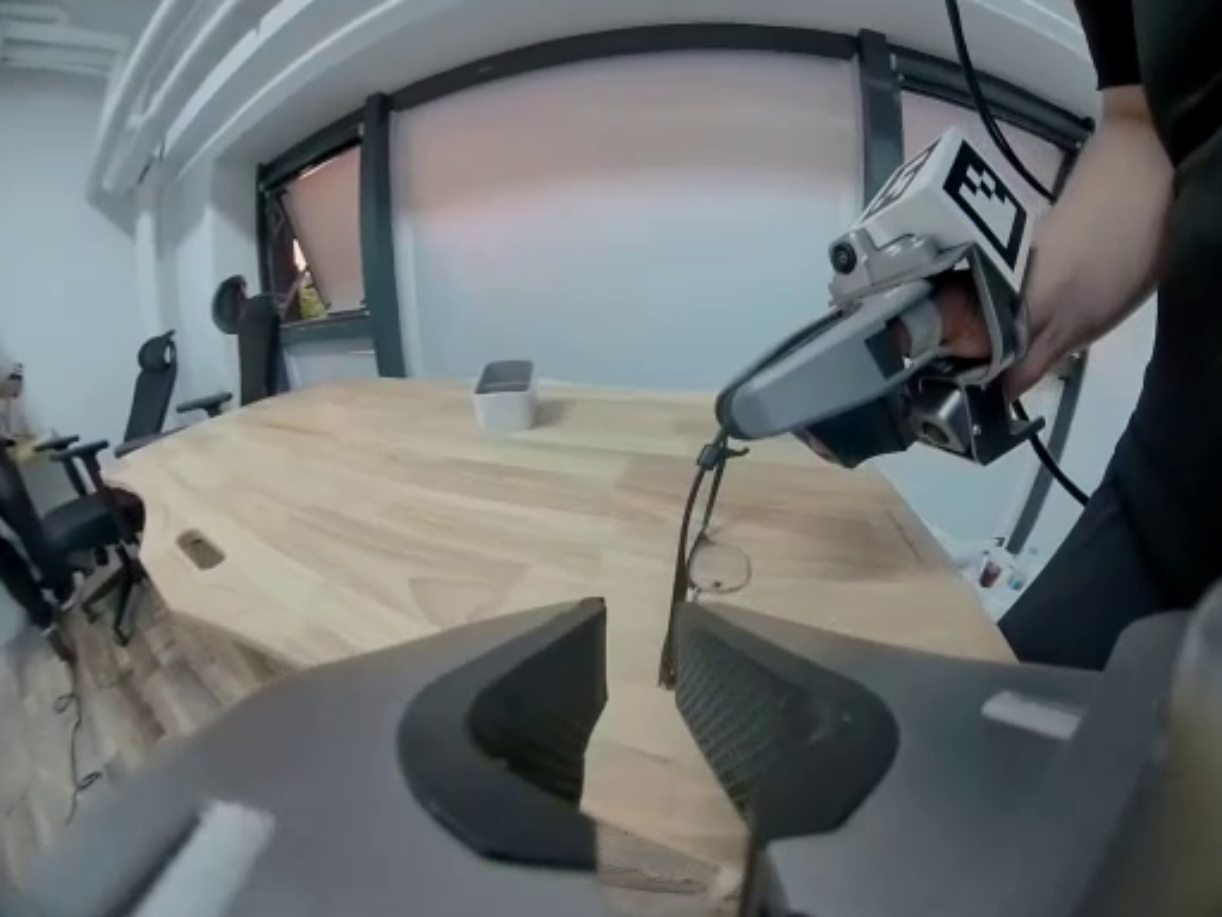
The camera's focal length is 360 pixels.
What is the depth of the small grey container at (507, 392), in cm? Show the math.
Physical size: about 9.2 cm
Edges: (473, 397), (533, 397)
Size in pixels = 533 - 473 = 60 px
Depth = focal length * physical size / size in pixels = 360 * 9.2 / 60 = 55.2 cm
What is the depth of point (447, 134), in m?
1.02
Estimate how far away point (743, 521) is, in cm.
33.0
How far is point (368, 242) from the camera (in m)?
1.12
